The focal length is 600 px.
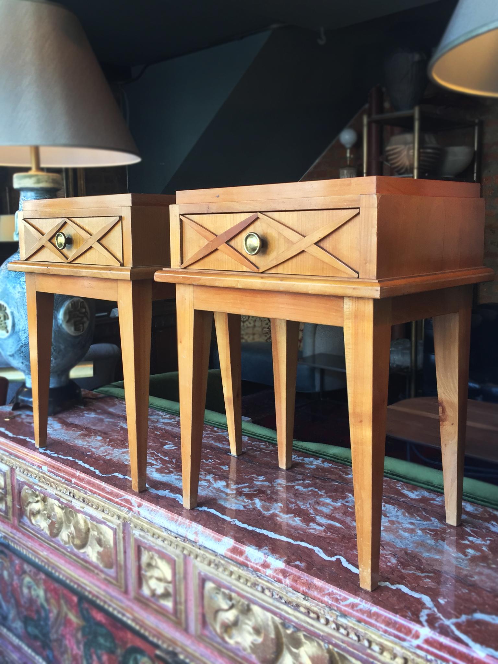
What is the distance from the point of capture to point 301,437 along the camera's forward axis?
1.74 metres

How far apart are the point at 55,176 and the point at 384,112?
11.9ft

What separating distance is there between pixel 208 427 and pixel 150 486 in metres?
0.40

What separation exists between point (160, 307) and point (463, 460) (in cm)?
85

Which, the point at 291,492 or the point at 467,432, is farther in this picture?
the point at 467,432

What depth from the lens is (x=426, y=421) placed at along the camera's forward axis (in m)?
2.14

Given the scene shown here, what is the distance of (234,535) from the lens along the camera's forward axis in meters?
0.98

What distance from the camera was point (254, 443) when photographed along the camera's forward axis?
4.72ft

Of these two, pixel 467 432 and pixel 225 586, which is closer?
pixel 225 586

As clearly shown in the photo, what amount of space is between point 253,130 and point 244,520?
347cm

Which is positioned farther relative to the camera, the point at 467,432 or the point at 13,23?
the point at 467,432

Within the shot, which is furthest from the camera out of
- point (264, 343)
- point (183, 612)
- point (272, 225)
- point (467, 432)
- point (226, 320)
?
point (264, 343)

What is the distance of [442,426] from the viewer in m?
1.00

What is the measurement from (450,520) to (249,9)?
3042mm

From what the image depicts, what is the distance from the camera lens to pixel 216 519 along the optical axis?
41.1 inches

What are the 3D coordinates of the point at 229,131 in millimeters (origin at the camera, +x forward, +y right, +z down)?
(3936, -127, -1325)

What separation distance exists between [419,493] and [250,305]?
0.50 m

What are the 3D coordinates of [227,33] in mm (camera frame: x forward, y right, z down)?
(3578, -130, -1791)

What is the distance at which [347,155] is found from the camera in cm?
466

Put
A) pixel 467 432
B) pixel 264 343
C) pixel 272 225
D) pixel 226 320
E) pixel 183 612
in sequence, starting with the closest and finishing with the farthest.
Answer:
pixel 272 225
pixel 183 612
pixel 226 320
pixel 467 432
pixel 264 343

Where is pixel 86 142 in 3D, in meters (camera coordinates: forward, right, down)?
(1.33, -0.36, -0.42)

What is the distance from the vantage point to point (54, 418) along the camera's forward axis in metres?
1.64

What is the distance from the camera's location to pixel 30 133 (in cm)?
129
